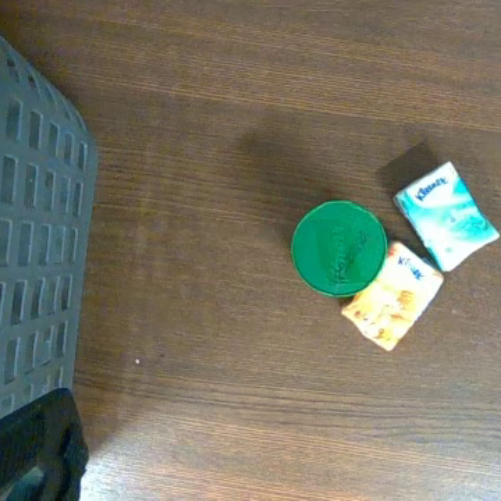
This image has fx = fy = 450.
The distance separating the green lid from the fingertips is 21.9 cm.
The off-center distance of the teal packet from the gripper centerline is 10.3 cm right.
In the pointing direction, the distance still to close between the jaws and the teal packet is 27.0 cm.
